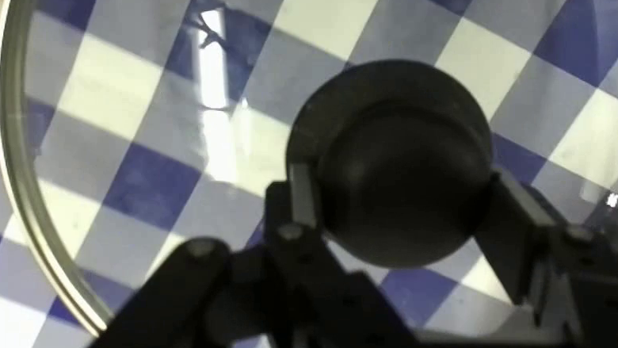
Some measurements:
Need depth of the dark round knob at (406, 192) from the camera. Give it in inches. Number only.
5.9
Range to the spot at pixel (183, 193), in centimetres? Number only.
32.1
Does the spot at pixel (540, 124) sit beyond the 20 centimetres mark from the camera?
Yes
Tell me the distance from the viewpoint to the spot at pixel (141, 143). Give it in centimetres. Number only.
30.7
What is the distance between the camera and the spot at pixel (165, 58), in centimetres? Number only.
28.8
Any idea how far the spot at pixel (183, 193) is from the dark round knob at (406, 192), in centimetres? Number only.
19.6
